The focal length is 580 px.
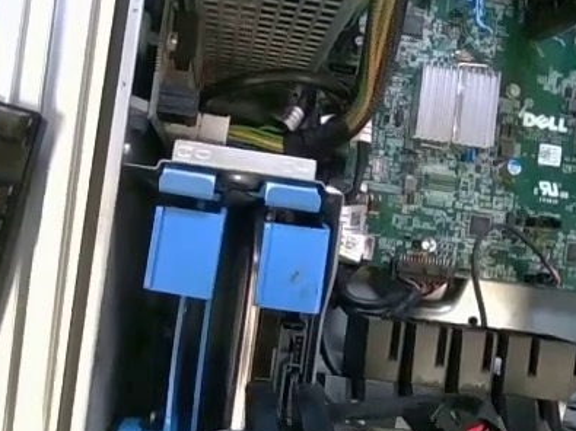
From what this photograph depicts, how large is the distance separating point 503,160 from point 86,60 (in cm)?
24.7

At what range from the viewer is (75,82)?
0.33 m

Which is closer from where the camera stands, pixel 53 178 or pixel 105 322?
pixel 105 322

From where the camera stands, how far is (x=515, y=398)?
0.827 feet

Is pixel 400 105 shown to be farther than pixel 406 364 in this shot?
Yes

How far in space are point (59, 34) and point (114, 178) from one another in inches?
8.38

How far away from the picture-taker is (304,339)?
0.600 ft

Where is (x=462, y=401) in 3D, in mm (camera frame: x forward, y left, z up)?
(243, -72, -77)

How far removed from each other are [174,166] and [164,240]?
0.076 ft

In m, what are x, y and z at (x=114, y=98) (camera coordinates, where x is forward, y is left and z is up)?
(0.160, 0.049, 0.033)

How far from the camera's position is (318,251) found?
180 millimetres

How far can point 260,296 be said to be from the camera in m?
0.18

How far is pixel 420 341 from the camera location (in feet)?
0.81

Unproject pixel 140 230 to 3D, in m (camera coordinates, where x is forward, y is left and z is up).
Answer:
(0.192, 0.050, -0.005)

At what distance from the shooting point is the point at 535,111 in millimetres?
339

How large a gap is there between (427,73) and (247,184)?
0.18 meters

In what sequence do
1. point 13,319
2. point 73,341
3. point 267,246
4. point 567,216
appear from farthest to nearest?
point 567,216, point 13,319, point 267,246, point 73,341

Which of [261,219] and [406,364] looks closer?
[261,219]

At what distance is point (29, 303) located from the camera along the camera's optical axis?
1.041 feet

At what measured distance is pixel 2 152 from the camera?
0.29 metres

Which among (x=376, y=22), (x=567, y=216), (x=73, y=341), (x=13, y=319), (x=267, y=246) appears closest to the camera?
(x=73, y=341)

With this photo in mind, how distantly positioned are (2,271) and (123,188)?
0.570ft

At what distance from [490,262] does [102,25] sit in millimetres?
263
